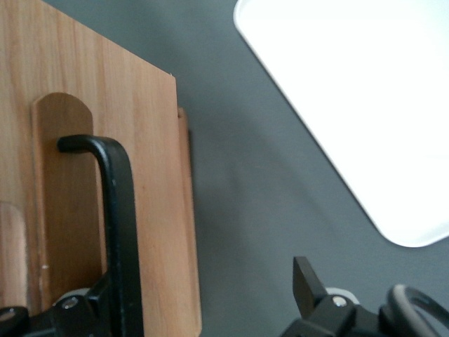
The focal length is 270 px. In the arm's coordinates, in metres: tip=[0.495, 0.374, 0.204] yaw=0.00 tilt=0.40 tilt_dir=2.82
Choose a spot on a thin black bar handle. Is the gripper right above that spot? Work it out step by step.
Thin black bar handle: pixel (125, 295)
Where the gripper would land: (284, 205)
Error right in the image ≈ -0.014 m
Error up in the image ≈ 0.002 m
Image right, in the arm's axes = (cos(yaw), sin(yaw)) = (cos(0.00), sin(0.00)) = (1.000, 0.000)
Image up, in the arm's axes = (-sin(yaw), cos(yaw)) = (0.000, 1.000)
Move = error right · image right + error up · image up = -0.014 · (1.000, 0.000) + 0.002 · (0.000, 1.000) = (-0.014, 0.002) m
Goal = tip + move = (0.495, 0.374) + (-0.014, 0.002) = (0.481, 0.376) m
Length of the move = √((-0.014)² + 0.002²) = 0.014 m
Lined up (within 0.02 m)? 0.014 < 0.02, so yes
